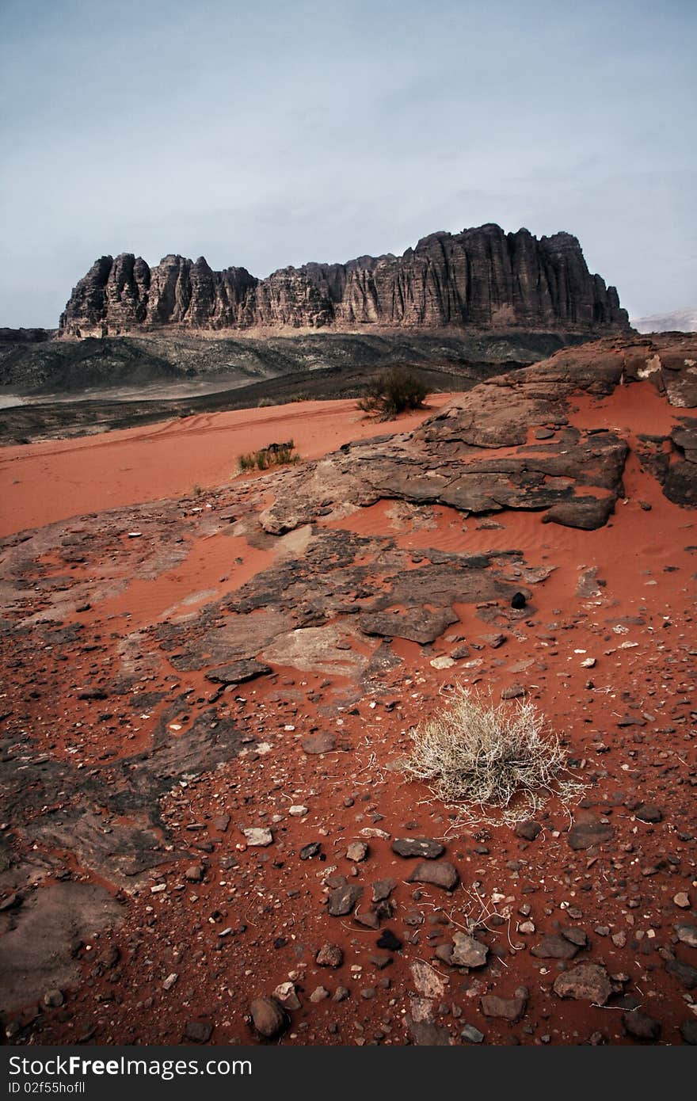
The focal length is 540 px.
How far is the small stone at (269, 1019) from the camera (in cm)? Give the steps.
Edges: (269, 996), (269, 1041)
True size ~ 14.4 cm
Apparent size = 1041 - 996 = 45 px
Depth = focal length * true size / apparent size = 540 * 14.4 / 45 = 172.8 cm
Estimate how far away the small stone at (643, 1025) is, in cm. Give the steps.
Edges: (621, 1019), (660, 1035)
True size ~ 12.6 cm
Apparent size = sqrt((660 - 621)**2 + (1035 - 1019)**2) = 42 px
Depth = focal length * true size / apparent size = 540 * 12.6 / 42 = 162.0 cm
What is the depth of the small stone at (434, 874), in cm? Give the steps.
Edges: (412, 871), (459, 883)
True size ~ 20.1 cm
Apparent size = sqrt((459 - 412)**2 + (883 - 871)**2) = 49 px
Depth = focal length * true size / apparent size = 540 * 20.1 / 49 = 221.5 cm
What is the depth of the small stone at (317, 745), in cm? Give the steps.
Edges: (301, 746), (336, 739)
True size ~ 21.4 cm
Apparent size = sqrt((336 - 301)**2 + (746 - 739)**2) = 36 px
Depth = focal length * true size / apparent size = 540 * 21.4 / 36 = 321.0 cm
